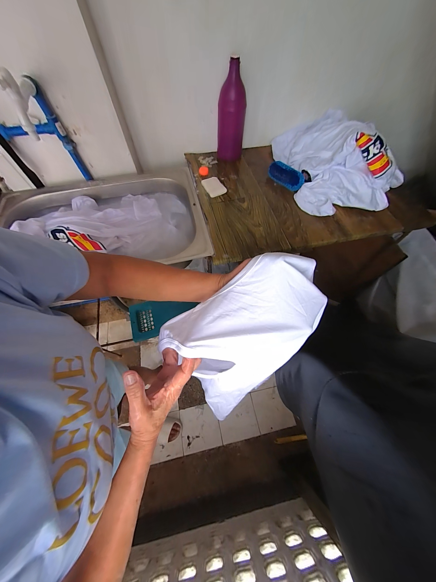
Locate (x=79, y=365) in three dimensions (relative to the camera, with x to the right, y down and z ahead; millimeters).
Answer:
(-161, 87, 229)

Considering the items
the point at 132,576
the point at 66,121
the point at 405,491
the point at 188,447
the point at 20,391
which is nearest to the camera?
the point at 20,391

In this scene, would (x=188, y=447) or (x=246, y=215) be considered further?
(x=188, y=447)

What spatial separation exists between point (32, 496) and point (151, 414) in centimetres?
12.7

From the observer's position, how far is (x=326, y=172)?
0.595 meters

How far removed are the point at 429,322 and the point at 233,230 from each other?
0.781m

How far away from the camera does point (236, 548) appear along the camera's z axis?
0.690m

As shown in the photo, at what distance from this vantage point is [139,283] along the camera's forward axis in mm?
342

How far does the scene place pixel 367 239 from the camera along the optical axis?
2.535 feet

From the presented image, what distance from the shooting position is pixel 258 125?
0.804 meters

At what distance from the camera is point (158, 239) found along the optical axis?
2.033 ft

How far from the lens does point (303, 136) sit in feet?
2.257

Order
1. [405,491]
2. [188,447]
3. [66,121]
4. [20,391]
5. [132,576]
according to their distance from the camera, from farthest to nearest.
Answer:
[188,447], [132,576], [66,121], [405,491], [20,391]

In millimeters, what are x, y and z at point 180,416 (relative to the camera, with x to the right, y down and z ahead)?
(-203, 674, 1057)

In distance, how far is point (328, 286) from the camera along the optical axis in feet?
3.216

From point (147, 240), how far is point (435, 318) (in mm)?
1031

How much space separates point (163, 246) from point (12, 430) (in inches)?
20.74

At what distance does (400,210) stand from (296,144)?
15.84 inches

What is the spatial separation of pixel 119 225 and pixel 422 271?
1.113 metres

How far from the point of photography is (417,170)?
3.332ft

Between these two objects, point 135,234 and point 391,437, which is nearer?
point 391,437

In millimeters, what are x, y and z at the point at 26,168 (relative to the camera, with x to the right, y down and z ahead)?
(-575, -366, 589)

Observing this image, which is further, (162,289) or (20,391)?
(162,289)
